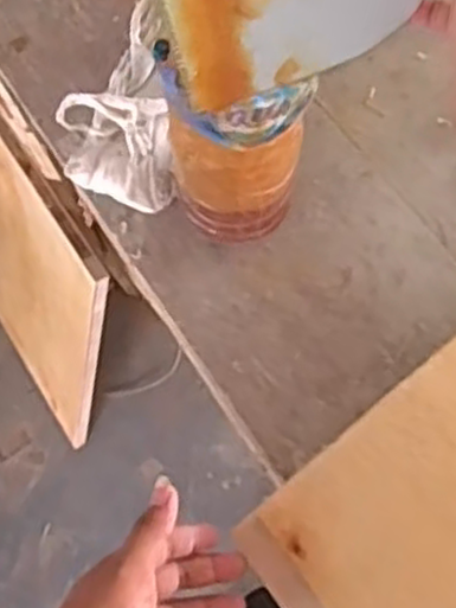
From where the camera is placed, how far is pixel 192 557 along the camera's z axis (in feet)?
1.848

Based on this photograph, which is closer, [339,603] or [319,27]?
[319,27]

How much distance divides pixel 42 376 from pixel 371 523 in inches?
38.68

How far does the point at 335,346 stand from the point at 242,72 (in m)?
0.322

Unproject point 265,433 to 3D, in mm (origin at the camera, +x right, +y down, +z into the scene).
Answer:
(26, 88, 626)

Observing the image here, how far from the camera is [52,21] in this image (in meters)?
0.756

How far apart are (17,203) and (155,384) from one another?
1.425 feet

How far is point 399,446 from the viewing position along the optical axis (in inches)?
22.26

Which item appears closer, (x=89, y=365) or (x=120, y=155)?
(x=120, y=155)

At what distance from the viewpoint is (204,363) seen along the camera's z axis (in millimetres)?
651

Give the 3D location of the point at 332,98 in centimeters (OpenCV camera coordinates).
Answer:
(8.5, -16.7, 70.0)

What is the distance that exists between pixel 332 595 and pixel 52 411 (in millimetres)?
980

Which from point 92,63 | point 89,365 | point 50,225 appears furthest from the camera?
point 89,365

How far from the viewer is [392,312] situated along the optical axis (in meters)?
0.644

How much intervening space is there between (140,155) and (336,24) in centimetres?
33.2

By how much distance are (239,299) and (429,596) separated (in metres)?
0.234

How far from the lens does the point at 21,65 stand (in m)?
0.744

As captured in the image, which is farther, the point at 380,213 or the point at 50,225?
the point at 50,225

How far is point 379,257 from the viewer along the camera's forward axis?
658mm

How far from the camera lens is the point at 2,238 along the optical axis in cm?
130.0

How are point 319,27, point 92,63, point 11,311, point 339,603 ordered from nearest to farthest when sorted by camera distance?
point 319,27
point 339,603
point 92,63
point 11,311

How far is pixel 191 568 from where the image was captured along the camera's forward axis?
1.842 ft

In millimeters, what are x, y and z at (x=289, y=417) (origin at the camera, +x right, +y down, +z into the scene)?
(43, 77, 622)
